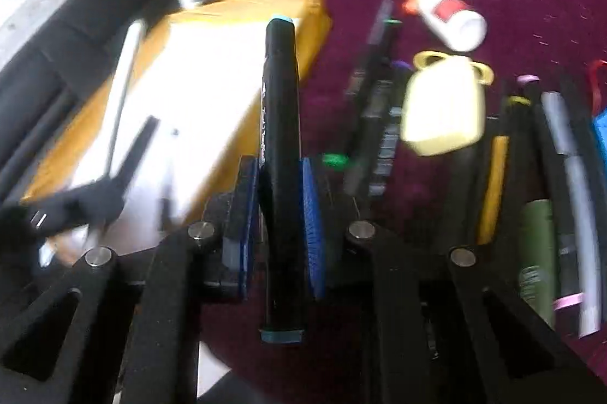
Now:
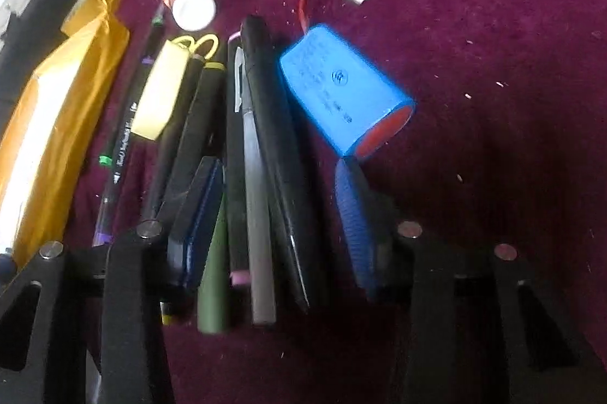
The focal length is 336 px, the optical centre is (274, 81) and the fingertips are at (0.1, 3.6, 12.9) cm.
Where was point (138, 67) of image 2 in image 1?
[374, 63]
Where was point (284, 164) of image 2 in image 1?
out of view
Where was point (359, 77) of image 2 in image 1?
out of view
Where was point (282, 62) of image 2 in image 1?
[598, 124]
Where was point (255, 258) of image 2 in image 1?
[589, 285]
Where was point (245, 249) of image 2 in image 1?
[577, 276]
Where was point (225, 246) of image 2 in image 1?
[555, 269]
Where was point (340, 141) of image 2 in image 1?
out of view
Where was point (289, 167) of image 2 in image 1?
out of view
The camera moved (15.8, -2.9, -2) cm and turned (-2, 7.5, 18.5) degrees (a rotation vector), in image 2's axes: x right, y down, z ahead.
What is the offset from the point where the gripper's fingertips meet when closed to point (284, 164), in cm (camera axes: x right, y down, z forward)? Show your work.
Same point in image 1: out of view, so can't triangulate
Depth by eye ~ 13.4 cm
Right of the camera = (x - centre x) * depth / focal length = (284 - 274) * 13.4 / 336 = 0.4 cm
Down from the camera = (y - centre y) * depth / focal length = (164 - 81) * 13.4 / 336 = 3.3 cm
From the fingertips = (right, down, depth) - fingertips = (0.4, 3.3, 13.4) - (0.1, 3.6, 12.9) = (0.3, -0.3, 0.5) cm
Would the fingertips close on that exact spot? maybe
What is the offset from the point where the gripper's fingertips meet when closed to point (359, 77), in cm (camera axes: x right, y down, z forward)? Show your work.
Same point in image 1: out of view, so can't triangulate
Depth by eye ~ 13.6 cm
Right of the camera = (x - centre x) * depth / focal length = (359 - 274) * 13.6 / 336 = 3.4 cm
Down from the camera = (y - centre y) * depth / focal length = (77 - 81) * 13.6 / 336 = -0.2 cm
From the fingertips = (right, down, depth) - fingertips = (3.4, -0.2, 13.6) - (0.1, 3.6, 12.9) = (3.3, -3.8, 0.7) cm
Would the fingertips close on that exact spot? no
